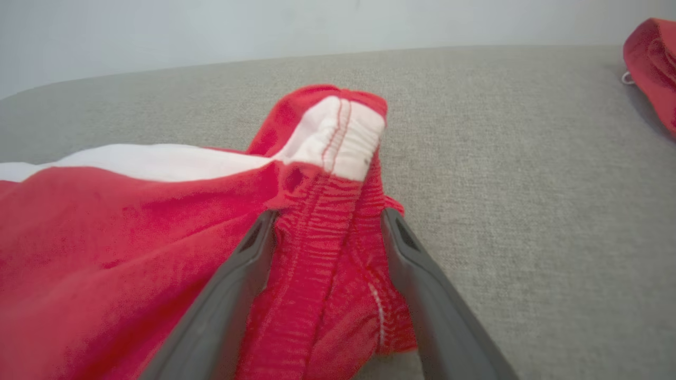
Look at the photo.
From the camera's point of view, is the point at (545, 117) more than 2.6 inches away?
yes
From where this photo was taken, how far away is the point at (170, 160)? Round it. Reply in plain English.
It's roughly 5 inches from the lens.
Find which of the point at (131, 36) and the point at (259, 282) lies farther from the camera. Reply in plain English.
the point at (131, 36)
